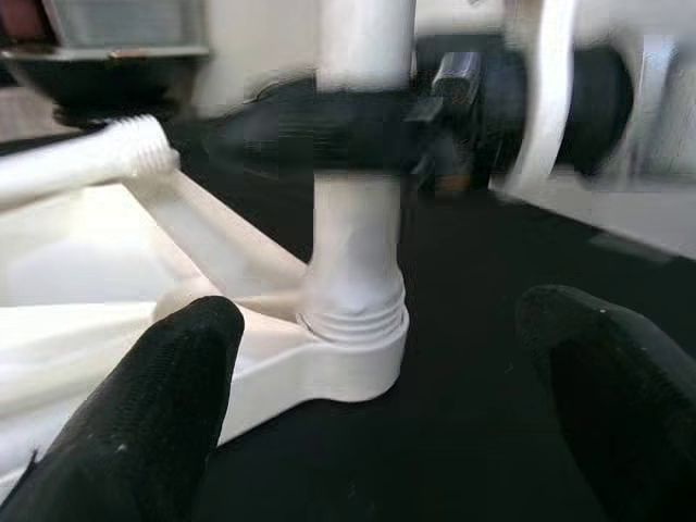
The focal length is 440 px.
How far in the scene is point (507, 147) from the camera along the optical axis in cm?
15.5

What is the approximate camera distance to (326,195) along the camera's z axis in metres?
0.19

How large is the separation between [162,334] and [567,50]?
0.14 m

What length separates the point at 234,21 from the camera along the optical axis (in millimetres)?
837

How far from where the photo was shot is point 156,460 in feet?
0.20

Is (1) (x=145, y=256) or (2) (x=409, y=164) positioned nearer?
(2) (x=409, y=164)

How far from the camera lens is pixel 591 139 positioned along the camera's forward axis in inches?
6.15

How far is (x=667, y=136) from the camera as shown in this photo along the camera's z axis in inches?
6.08

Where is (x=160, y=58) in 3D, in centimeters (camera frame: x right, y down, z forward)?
(-36.4, -37.8, 86.0)

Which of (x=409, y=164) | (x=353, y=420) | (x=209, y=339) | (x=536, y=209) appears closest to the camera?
(x=209, y=339)

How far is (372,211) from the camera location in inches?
7.44

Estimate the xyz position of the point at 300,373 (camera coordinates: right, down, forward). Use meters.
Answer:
(-0.024, 0.056, 0.215)

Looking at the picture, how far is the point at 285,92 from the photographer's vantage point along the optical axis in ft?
0.51

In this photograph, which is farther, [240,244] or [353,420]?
[240,244]

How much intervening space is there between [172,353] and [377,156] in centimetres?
10.1

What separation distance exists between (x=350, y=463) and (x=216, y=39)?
911mm

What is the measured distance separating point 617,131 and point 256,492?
0.635 feet

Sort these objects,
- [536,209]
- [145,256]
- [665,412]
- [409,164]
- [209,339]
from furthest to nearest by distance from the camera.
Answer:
[536,209], [145,256], [409,164], [209,339], [665,412]

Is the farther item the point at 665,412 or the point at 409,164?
the point at 409,164

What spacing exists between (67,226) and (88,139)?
7.0 centimetres

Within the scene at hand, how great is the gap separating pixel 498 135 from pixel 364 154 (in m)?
0.05

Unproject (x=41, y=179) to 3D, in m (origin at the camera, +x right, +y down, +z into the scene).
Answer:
(-0.233, -0.058, 0.339)

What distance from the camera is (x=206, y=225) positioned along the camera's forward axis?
14.64 inches
